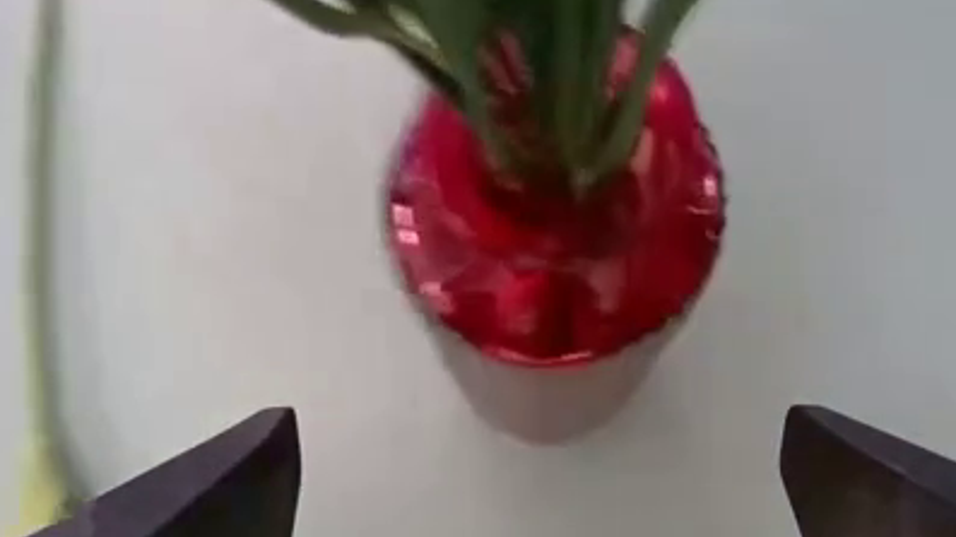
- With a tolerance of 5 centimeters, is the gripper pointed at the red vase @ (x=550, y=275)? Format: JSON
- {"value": true}
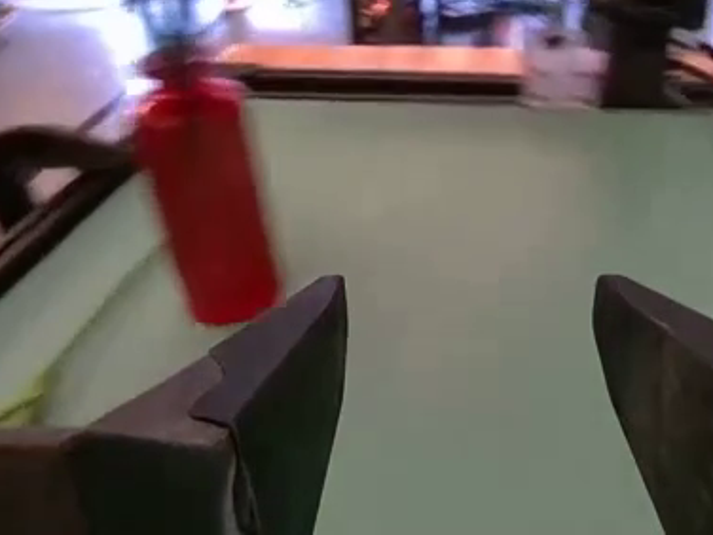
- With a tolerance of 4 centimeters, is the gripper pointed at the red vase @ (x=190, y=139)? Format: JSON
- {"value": false}
